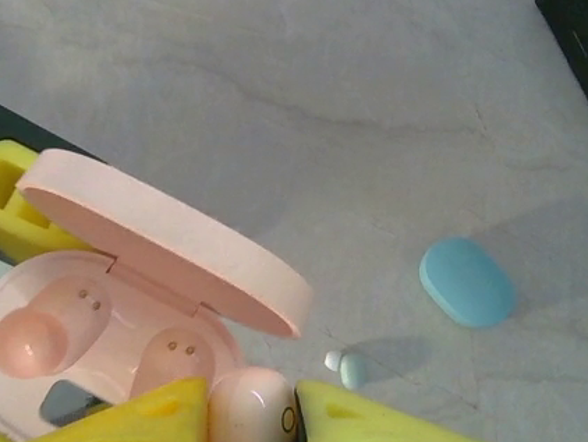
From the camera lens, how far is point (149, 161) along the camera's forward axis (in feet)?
1.284

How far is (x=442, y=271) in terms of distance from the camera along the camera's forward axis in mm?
347

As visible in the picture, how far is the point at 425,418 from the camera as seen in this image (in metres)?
0.345

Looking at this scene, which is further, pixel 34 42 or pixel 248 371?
pixel 34 42

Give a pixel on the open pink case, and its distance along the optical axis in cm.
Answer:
(82,342), 10.8 cm

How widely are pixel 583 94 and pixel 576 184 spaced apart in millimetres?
73

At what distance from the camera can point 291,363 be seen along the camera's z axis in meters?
0.352

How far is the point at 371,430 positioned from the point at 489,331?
313 millimetres

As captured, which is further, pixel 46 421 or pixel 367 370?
pixel 367 370

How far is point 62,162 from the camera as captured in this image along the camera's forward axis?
89 millimetres

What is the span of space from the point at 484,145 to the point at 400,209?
0.259 feet

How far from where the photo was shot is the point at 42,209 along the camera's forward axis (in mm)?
104

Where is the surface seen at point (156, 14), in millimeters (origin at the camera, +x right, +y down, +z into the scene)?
(-111, -167, 430)

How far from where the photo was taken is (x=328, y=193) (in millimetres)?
387

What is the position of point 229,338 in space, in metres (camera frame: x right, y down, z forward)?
(-0.014, 0.025, 0.117)

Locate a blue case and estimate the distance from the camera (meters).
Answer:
(467, 282), 0.345 meters

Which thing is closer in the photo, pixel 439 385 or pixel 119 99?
pixel 439 385

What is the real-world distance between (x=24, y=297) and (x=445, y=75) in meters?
0.374

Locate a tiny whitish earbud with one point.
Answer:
(347,367)

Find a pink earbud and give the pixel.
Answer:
(251,441)

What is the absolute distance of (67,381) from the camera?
0.105m
